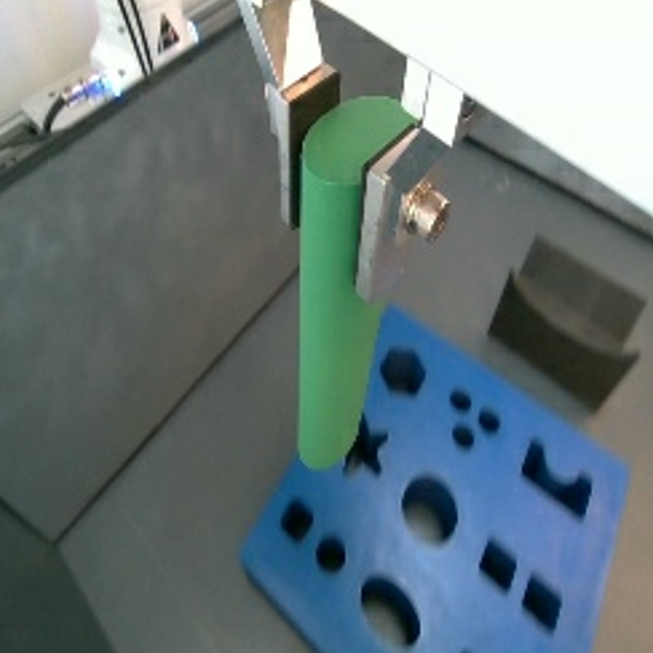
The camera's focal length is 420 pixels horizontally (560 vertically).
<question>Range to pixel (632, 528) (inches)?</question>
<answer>14.8 inches</answer>
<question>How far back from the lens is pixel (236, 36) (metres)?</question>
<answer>0.468 metres</answer>
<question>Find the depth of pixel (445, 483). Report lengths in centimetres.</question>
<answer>34.4 centimetres</answer>
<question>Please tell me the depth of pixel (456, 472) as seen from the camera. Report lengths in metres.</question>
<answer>0.348 metres</answer>
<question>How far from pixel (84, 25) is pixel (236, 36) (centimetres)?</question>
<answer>48.0 centimetres</answer>
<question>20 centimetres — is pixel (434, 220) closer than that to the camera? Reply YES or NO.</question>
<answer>YES</answer>
